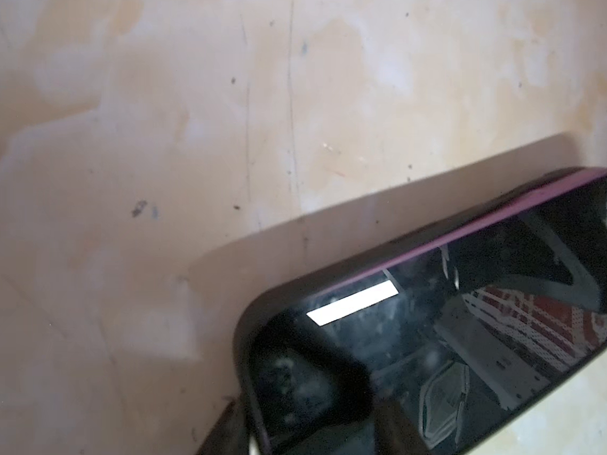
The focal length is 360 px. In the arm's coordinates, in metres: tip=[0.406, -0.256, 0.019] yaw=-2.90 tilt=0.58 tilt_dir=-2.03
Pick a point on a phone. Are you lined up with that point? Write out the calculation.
Phone: pixel (453, 321)
Spot straight below the gripper: (310, 422)
Offset right in the picture ≈ 0.045 m
Offset up in the picture ≈ 0.021 m
Picture right, in the arm's axes = (cos(yaw), sin(yaw)) = (cos(-2.90), sin(-2.90)) = (-0.971, -0.239)
Picture up, in the arm's axes = (-sin(yaw), cos(yaw)) = (0.239, -0.971)
Move = offset right × picture right + offset up × picture up = 0.045 × (-0.971, -0.239) + 0.021 × (0.239, -0.971) = (-0.039, -0.031) m
Goal = tip + move = (0.406, -0.256) + (-0.039, -0.031) = (0.367, -0.287) m
Length of the move = √((-0.039)² + (-0.031)²) = 0.050 m
Lined up (within 0.02 m)? 0.050 ≥ 0.02, so no
